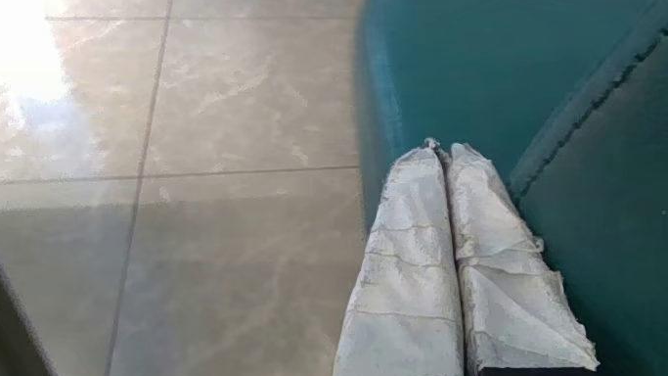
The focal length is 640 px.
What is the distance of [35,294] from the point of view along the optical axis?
3.148 feet

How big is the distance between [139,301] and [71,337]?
10.1cm

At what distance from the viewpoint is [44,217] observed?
1.079 meters

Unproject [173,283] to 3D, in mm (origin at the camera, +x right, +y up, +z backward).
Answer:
(-241, -145, -985)

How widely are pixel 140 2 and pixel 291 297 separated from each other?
41.25 inches

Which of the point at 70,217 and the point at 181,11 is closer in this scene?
the point at 70,217

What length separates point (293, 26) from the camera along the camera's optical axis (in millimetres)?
1630

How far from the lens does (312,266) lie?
1.023m

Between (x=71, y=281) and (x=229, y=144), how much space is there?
40.0 cm

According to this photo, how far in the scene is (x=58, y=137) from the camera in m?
1.243

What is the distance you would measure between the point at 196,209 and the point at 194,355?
0.976 feet

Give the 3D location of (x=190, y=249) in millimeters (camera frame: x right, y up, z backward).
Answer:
(-229, -98, -1042)

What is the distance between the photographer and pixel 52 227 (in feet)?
3.491

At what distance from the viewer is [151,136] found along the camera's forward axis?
1257 mm

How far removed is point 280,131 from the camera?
4.226 feet

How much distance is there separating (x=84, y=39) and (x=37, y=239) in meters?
0.645

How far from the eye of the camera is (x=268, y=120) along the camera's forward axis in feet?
4.316

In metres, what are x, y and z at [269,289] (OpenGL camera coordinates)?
(-0.097, -0.155, -0.985)

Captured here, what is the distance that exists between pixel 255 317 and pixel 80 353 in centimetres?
23.8
